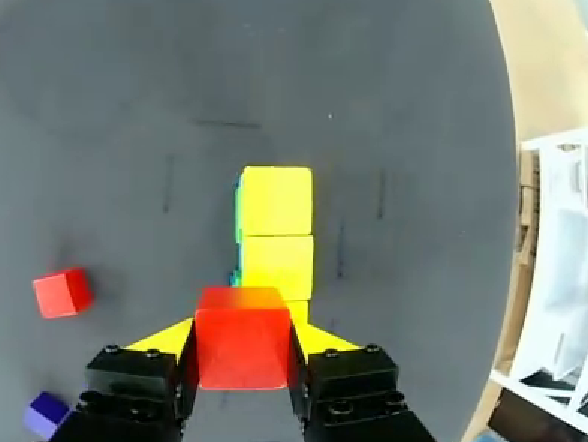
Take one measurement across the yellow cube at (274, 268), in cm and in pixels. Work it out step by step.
True size ≈ 3.1 cm
Edge pixels: (241, 268), (311, 268)
Apparent size = 311 - 241 = 70 px
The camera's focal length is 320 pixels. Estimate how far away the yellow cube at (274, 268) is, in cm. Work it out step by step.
Depth = focal length · true size / apparent size = 320 · 3.1 / 70 = 14.2 cm
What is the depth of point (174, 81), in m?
0.219
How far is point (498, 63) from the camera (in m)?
0.245
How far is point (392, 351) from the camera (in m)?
0.232
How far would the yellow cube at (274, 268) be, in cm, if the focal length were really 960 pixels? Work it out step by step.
Depth = focal length · true size / apparent size = 960 · 3.1 / 70 = 42.5 cm
